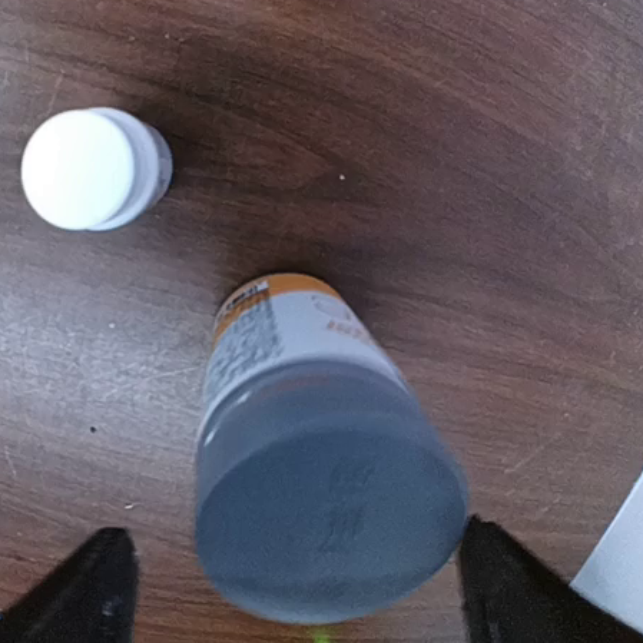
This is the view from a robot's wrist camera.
For a straight-on approach to the amber bottle at [327, 487], what lateral and vertical repositioning does the gripper need first (millimetres)?

right by 4 millimeters, then up by 31 millimeters

